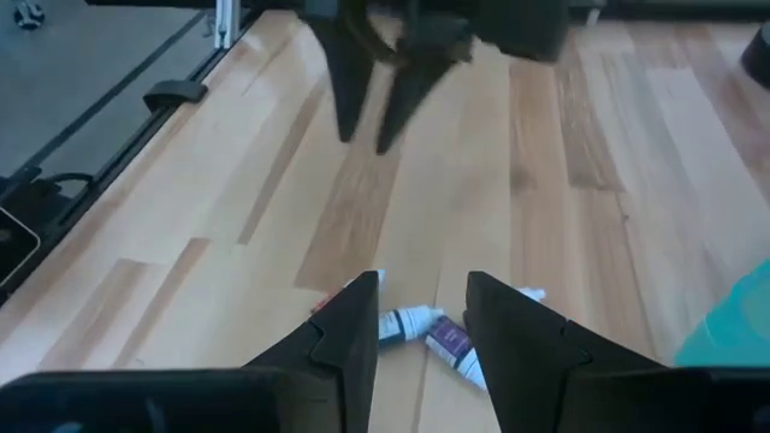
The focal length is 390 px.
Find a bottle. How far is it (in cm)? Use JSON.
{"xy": [404, 322], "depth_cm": 21.2}
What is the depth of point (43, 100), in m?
1.967
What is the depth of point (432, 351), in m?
0.218
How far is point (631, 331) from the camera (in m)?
0.219
